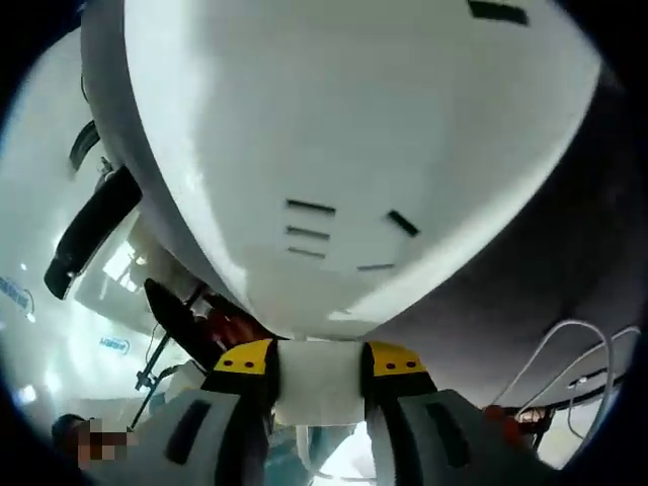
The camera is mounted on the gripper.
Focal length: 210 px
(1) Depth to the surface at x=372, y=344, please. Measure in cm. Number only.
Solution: 9.4
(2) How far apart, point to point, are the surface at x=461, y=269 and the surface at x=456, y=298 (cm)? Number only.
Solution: 2.4
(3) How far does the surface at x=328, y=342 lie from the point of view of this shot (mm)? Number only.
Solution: 94
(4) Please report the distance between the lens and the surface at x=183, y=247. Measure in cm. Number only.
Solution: 28.8
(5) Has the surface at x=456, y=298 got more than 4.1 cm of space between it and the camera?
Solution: Yep.
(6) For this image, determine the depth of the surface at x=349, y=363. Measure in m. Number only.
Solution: 0.088
